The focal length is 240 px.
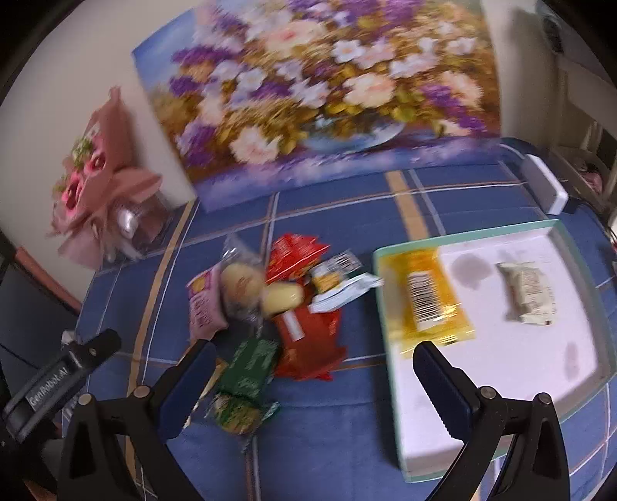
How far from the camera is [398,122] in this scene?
0.294 metres

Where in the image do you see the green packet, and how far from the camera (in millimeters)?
(249, 378), 194 millimeters

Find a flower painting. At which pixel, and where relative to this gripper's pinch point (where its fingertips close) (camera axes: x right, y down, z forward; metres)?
(309, 96), offset (-0.006, -0.292, 0.149)

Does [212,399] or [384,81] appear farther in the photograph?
[384,81]

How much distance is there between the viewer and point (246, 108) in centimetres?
29.1

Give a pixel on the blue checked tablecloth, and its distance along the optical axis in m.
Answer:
[347, 424], 0.182 m

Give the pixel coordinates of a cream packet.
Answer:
[528, 293]

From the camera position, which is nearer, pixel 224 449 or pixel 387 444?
pixel 387 444

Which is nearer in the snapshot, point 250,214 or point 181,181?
point 250,214

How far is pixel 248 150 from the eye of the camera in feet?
1.130

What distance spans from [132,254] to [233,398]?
1.249ft

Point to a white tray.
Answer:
(540, 366)

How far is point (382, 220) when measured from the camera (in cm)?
30.2

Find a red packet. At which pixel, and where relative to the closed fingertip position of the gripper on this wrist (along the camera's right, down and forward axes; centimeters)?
(309,339), offset (-0.4, 2.4, 7.3)

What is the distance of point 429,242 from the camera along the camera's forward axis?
0.763ft

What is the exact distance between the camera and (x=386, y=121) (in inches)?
11.68

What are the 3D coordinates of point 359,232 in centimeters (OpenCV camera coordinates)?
(6.1, -5.1, 30.1)

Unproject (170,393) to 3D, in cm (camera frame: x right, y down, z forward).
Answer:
(-4.9, 4.2, 6.3)

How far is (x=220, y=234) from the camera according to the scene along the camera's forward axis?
38.5 cm

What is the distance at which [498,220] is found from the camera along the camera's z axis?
0.813 ft

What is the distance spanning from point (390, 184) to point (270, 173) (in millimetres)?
199

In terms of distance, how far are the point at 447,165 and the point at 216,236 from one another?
1.378 ft

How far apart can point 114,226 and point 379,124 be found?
0.488 metres
